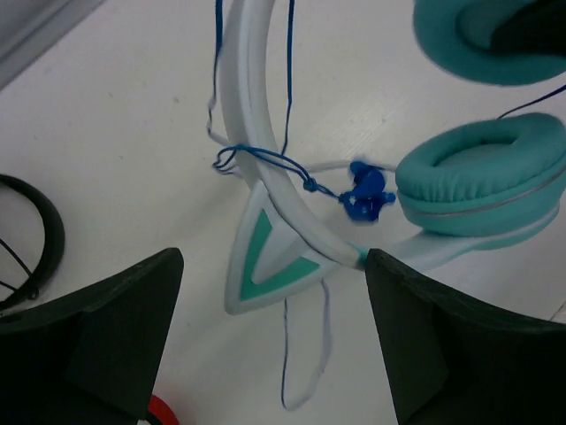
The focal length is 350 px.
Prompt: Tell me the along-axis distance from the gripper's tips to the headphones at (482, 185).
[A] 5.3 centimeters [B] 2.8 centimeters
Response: [B]

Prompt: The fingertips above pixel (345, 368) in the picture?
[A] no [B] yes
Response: [B]

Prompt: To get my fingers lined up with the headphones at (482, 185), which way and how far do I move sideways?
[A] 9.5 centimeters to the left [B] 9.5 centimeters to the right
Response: [B]

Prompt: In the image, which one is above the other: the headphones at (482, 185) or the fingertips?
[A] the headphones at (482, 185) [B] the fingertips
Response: [A]

